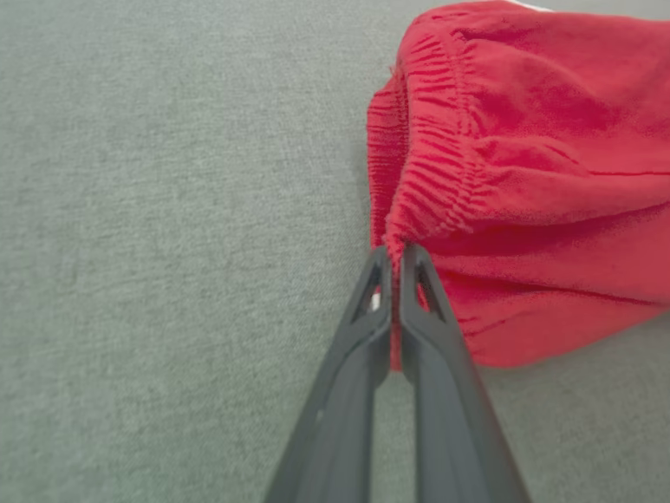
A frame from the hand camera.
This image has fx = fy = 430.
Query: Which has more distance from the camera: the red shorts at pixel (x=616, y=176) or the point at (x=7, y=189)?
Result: the point at (x=7, y=189)
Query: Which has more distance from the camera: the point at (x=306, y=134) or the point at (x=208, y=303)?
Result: the point at (x=306, y=134)
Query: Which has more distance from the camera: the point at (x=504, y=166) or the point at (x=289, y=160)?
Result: the point at (x=289, y=160)
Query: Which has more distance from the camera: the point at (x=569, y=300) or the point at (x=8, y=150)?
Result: the point at (x=8, y=150)
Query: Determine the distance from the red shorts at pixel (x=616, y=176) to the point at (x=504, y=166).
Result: about 5.1 cm
